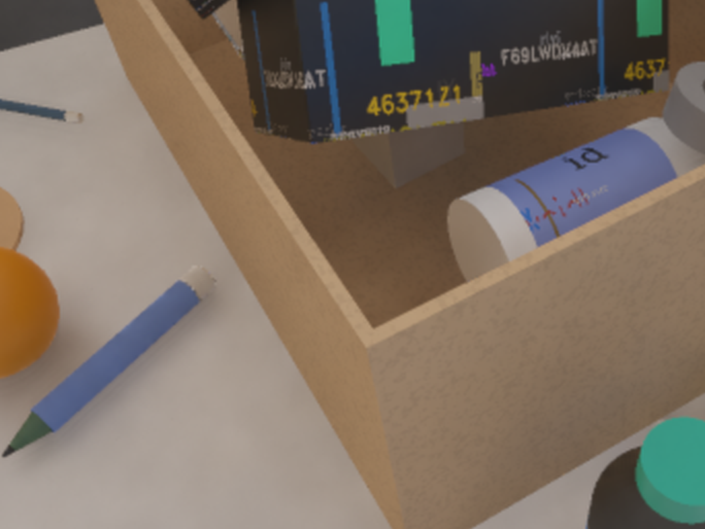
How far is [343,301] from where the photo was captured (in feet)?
0.90

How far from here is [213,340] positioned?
0.48 m

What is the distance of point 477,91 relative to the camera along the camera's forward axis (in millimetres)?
413

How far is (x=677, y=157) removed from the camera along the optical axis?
410 mm

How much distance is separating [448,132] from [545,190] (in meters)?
0.14

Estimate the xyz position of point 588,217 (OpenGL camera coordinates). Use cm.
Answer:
(10.5, 2.1, -39.5)

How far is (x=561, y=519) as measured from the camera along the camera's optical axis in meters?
0.39

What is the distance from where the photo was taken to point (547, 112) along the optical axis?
1.834 feet

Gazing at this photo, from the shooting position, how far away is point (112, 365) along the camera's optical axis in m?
0.47

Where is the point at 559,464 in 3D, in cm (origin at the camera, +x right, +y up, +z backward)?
(9.3, -9.0, -39.5)

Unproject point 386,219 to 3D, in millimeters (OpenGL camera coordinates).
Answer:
(20, 26, -519)

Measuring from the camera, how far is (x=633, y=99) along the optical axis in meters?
0.56

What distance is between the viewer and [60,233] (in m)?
0.55
